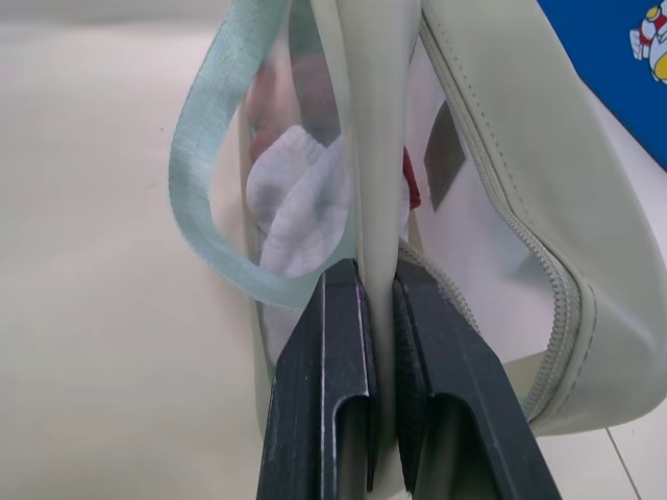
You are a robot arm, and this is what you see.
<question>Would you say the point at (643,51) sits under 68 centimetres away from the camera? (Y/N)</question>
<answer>Y</answer>
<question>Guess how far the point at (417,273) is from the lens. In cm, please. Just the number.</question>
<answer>7.8</answer>
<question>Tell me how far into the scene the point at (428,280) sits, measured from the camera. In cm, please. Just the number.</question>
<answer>7.5</answer>
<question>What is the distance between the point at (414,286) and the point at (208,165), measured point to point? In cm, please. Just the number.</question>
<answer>12.4</answer>
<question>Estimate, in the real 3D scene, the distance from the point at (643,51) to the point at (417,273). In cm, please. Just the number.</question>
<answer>45.1</answer>
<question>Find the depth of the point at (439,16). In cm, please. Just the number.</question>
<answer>10.7</answer>
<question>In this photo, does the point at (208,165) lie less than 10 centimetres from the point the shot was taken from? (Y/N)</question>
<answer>N</answer>
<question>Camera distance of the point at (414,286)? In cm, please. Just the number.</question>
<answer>7.4</answer>
